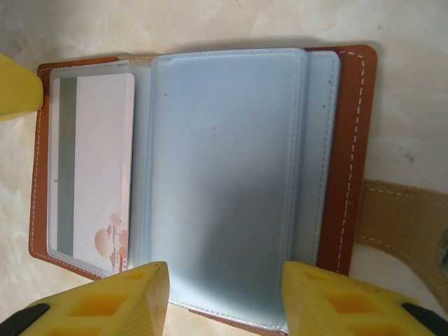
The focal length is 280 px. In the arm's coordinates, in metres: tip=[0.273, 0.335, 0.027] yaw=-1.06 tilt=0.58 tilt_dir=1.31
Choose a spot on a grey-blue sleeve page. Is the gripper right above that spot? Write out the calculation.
Grey-blue sleeve page: at (224, 175)
Going straight down, the gripper lands at: (232, 268)
Offset right in the picture ≈ -0.003 m
Offset up in the picture ≈ 0.034 m
Picture right, in the arm's axes = (cos(yaw), sin(yaw)) = (cos(-1.06), sin(-1.06)) = (0.489, -0.872)
Picture up, in the arm's axes = (-sin(yaw), cos(yaw)) = (0.872, 0.489)
Move = offset right * picture right + offset up * picture up = -0.003 * (0.489, -0.872) + 0.034 * (0.872, 0.489) = (0.028, 0.019) m
Target = tip + move = (0.273, 0.335) + (0.028, 0.019) = (0.301, 0.354) m
Distance to move = sqrt(0.028^2 + 0.019^2) = 0.034 m
Lined up (within 0.02 m)? 0.034 >= 0.02, so no
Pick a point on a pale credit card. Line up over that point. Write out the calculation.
Pale credit card: at (91, 168)
Going straight down, the gripper lands at: (232, 268)
Offset right in the picture ≈ -0.069 m
Offset up in the picture ≈ 0.035 m
Picture right, in the arm's axes = (cos(yaw), sin(yaw)) = (cos(-1.06), sin(-1.06)) = (0.489, -0.872)
Picture up, in the arm's axes = (-sin(yaw), cos(yaw)) = (0.872, 0.489)
Move = offset right * picture right + offset up * picture up = -0.069 * (0.489, -0.872) + 0.035 * (0.872, 0.489) = (-0.003, 0.077) m
Target = tip + move = (0.273, 0.335) + (-0.003, 0.077) = (0.270, 0.412) m
Distance to move = sqrt((-0.003)^2 + 0.077^2) = 0.077 m
Lined up before the move (within 0.02 m)? 0.077 >= 0.02, so no
